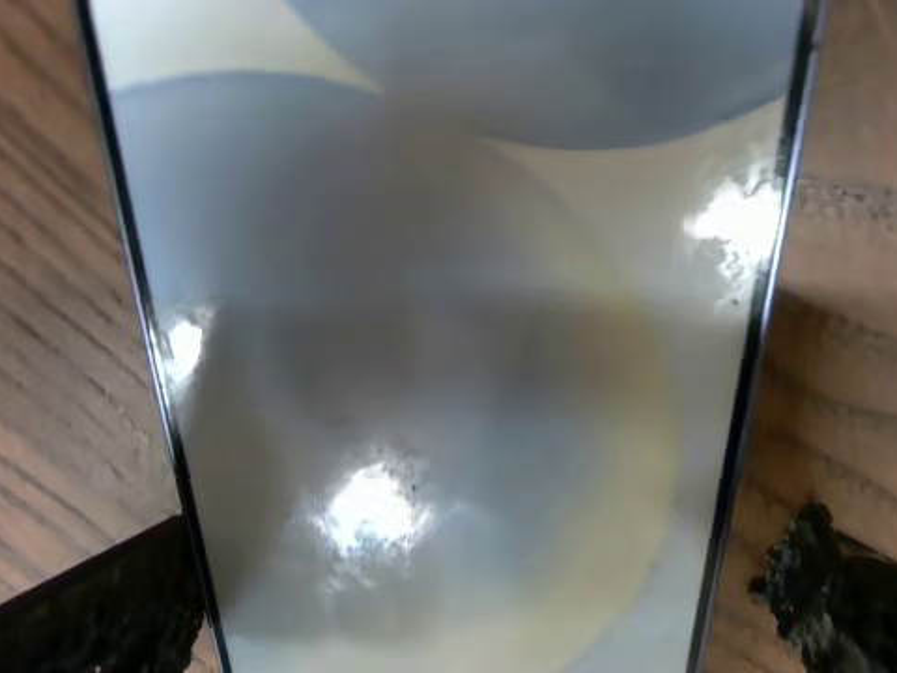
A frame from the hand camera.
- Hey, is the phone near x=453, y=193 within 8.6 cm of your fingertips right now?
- Yes.
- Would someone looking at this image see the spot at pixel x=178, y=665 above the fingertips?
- No.
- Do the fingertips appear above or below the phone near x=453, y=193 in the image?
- Below.
